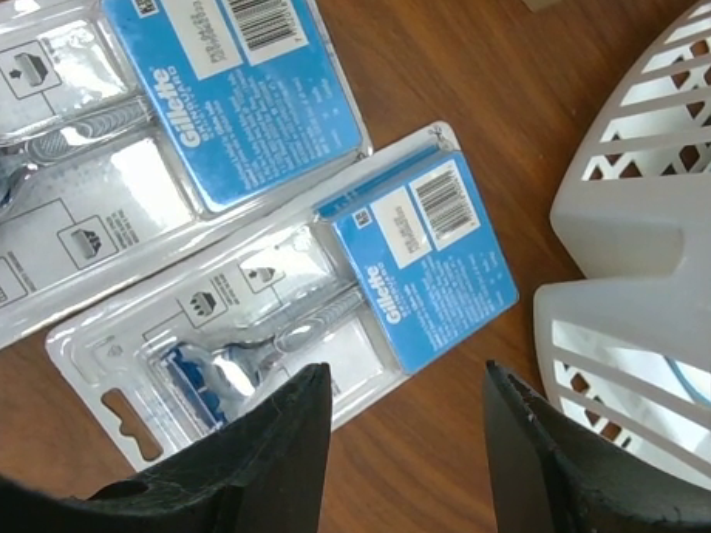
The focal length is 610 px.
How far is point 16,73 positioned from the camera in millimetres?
226

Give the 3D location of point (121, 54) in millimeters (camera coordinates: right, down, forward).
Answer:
(-86, -78, 236)

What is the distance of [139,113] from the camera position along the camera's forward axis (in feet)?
0.755

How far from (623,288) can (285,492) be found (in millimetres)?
197

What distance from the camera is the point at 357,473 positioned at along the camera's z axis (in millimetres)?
297

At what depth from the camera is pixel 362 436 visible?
0.296 metres

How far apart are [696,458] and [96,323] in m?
0.235

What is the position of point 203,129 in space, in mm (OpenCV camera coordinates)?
(-55, -50, 232)

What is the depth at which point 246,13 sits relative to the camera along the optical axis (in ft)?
0.763

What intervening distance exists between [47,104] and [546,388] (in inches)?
10.21

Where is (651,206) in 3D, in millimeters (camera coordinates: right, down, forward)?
(120, -25, 238)

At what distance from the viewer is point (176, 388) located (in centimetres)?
25.7

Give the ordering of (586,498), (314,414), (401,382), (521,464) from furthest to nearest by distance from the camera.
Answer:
(401,382), (314,414), (521,464), (586,498)

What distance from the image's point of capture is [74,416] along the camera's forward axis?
0.809 ft

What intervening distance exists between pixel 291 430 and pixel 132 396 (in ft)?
0.566

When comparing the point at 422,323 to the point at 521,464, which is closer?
the point at 521,464

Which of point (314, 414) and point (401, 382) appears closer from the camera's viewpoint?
point (314, 414)

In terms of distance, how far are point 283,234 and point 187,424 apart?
9.0 centimetres

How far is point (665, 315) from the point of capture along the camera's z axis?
8.77 inches

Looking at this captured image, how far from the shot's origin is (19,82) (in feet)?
0.744

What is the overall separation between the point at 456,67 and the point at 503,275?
4.00 inches

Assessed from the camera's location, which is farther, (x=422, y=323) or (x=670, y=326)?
(x=422, y=323)

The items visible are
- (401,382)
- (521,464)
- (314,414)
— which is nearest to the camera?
(521,464)
